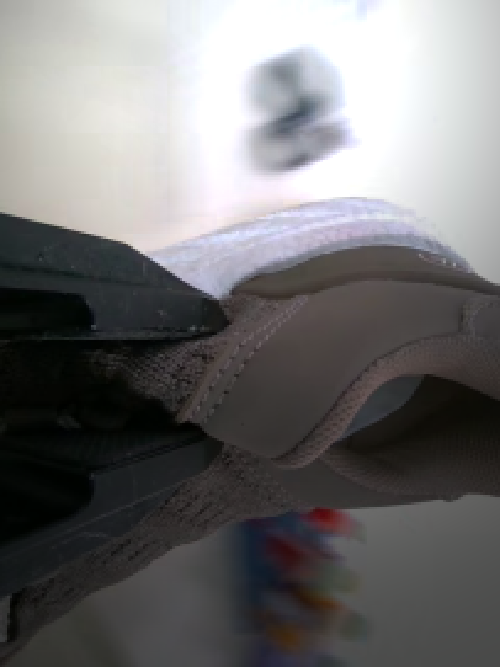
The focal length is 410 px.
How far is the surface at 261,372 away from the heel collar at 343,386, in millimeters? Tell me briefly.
The distance is about 14 millimeters.
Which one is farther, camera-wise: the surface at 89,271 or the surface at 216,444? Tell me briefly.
The surface at 216,444 is deeper.
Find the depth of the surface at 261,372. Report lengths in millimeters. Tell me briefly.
Around 74 millimeters.
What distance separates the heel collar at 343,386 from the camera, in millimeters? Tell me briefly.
Its depth is about 72 millimeters.
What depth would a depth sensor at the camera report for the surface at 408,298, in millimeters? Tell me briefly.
Somewhere near 84 millimeters.
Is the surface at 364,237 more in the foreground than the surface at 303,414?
Nope.
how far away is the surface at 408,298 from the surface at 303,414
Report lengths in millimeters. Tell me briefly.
It's about 34 millimeters.
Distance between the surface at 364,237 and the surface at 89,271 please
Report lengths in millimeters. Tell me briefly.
The distance is about 83 millimeters.
